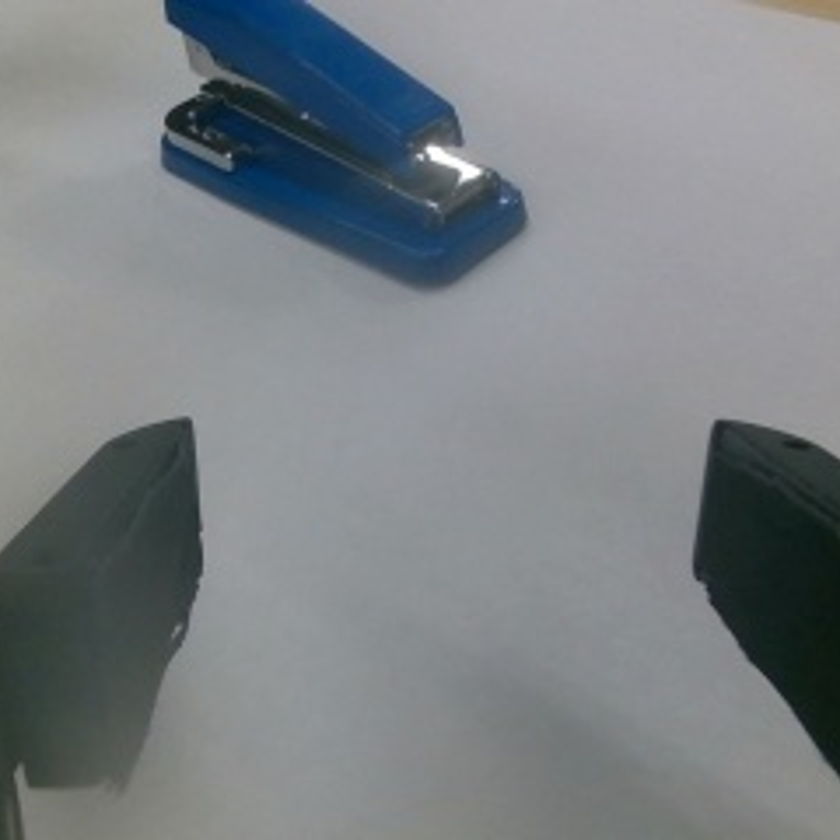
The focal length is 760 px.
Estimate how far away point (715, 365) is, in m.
0.186
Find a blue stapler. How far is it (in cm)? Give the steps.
Pixel: (313, 134)
Opposite edges: (291, 225), (374, 51)
Apparent size = √((374 − 291)² + (225 − 51)²) = 193 px
Real size ≈ 5.5 cm
Distance from the camera = focal length × real size / apparent size = 760 × 5.5 / 193 = 21.7 cm
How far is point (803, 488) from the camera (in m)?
0.080
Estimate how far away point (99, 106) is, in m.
0.313
